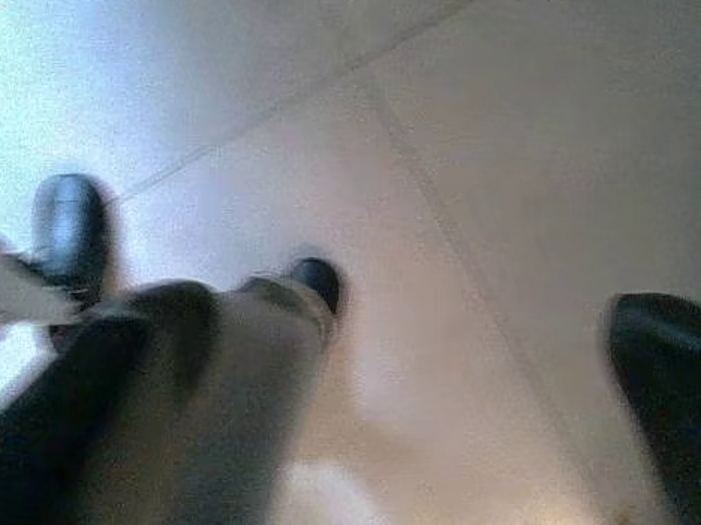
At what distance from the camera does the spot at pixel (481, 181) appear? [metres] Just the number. 0.618
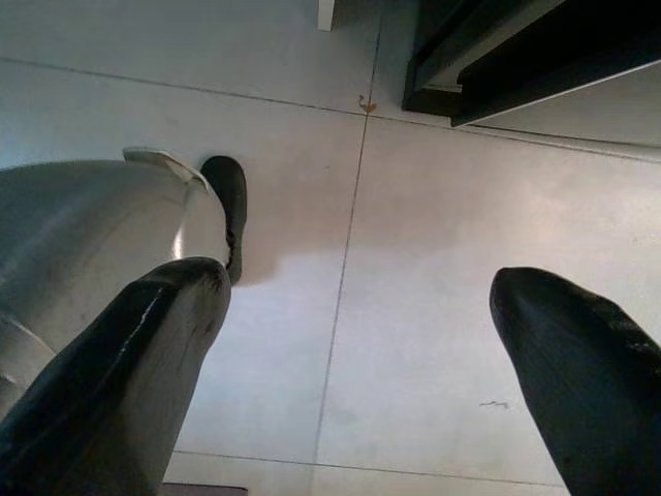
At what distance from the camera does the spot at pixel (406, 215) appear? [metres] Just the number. 0.626
